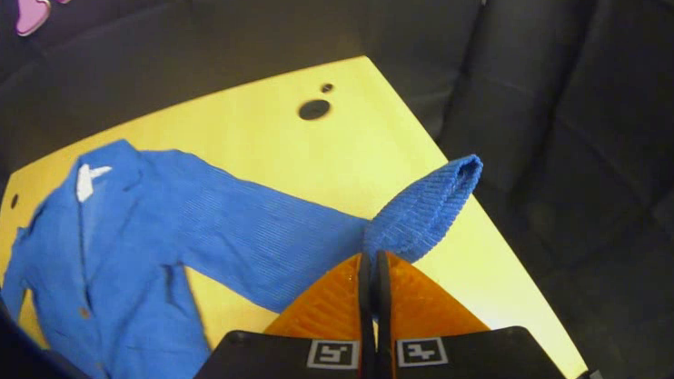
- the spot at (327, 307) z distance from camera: 0.11 meters
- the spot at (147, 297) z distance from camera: 0.25 meters
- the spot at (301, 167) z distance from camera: 0.36 meters
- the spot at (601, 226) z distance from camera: 0.46 meters
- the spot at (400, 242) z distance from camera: 0.17 meters
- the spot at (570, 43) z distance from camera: 0.36 meters
